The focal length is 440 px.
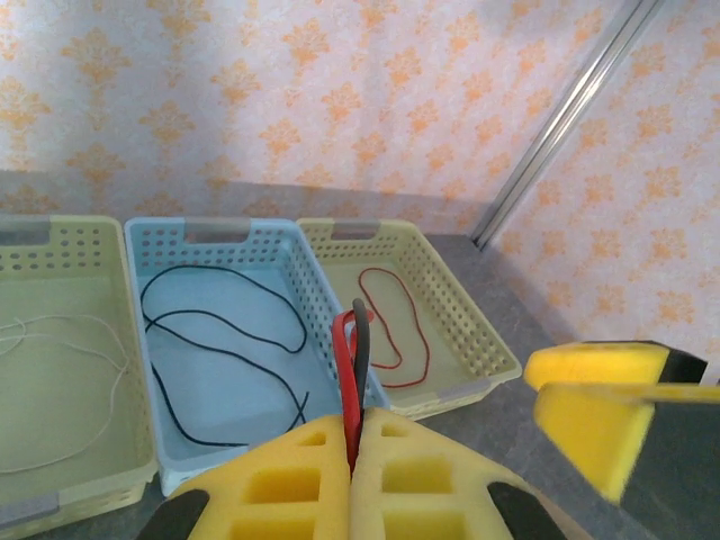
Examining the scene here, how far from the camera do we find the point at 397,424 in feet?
0.27

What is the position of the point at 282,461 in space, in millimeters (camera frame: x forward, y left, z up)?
(71, 12, -31)

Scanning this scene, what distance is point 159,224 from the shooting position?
499 mm

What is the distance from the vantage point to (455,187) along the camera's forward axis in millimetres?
813

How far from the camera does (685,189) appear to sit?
63.7cm

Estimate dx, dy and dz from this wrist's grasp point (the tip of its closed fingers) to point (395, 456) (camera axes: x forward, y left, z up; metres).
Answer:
(-0.022, -0.005, 0.005)

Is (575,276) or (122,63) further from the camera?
(575,276)

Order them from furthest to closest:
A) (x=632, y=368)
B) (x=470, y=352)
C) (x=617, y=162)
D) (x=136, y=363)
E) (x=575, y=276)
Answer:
(x=575, y=276), (x=617, y=162), (x=470, y=352), (x=136, y=363), (x=632, y=368)

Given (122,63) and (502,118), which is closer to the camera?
(122,63)

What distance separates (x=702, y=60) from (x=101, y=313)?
2.771 ft

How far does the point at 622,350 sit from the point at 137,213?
56.7 cm

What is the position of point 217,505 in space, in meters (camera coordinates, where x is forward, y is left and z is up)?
(0.060, 0.019, -0.032)

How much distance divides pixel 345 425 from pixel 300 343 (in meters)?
0.47

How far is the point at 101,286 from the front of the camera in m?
0.51

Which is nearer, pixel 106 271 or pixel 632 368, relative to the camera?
pixel 632 368

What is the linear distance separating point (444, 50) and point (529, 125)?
25.8cm

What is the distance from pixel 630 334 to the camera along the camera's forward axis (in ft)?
2.33

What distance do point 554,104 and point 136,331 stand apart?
73.9 cm

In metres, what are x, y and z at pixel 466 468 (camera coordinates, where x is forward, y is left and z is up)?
(0.068, -0.017, -0.031)

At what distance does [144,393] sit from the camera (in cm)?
35.8

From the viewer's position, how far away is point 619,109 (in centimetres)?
70.8

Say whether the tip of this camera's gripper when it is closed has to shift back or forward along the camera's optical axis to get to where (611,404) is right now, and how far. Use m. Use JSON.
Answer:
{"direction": "forward", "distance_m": 0.049}

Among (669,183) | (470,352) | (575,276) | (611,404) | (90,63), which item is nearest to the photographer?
(611,404)

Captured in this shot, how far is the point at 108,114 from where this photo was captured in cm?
48.1

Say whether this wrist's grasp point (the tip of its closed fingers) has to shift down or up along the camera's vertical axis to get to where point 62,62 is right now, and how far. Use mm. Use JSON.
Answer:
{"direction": "up", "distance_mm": 240}

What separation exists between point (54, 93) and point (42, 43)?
0.05m

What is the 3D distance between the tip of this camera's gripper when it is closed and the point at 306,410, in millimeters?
412
